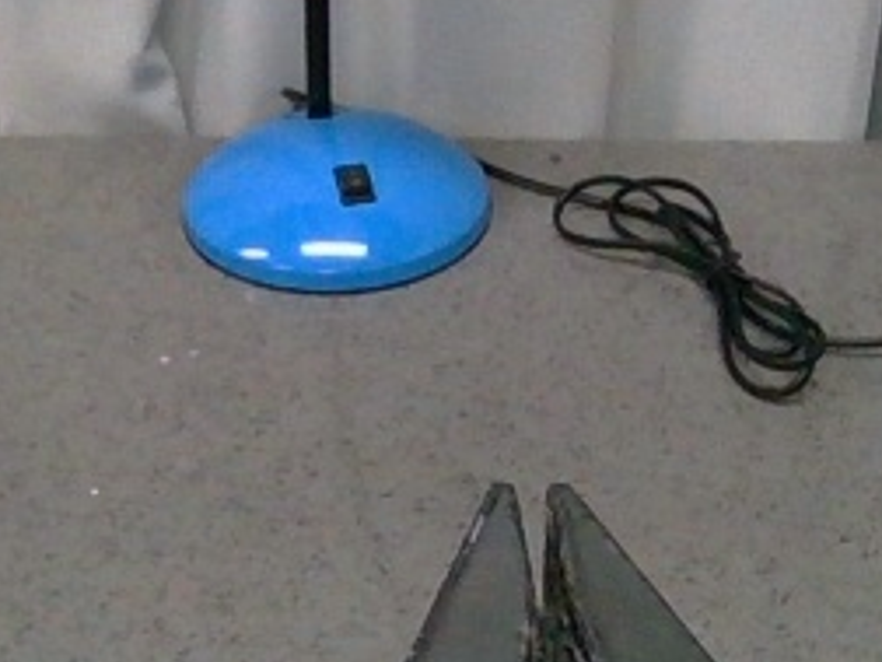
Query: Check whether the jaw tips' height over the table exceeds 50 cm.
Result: No
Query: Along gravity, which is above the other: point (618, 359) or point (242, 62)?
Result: Point (242, 62)
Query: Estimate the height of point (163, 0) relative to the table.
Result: Around 7.2 cm
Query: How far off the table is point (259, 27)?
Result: Around 5.8 cm
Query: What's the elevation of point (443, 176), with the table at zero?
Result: Around 2.1 cm
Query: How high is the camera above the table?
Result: Around 32.7 cm
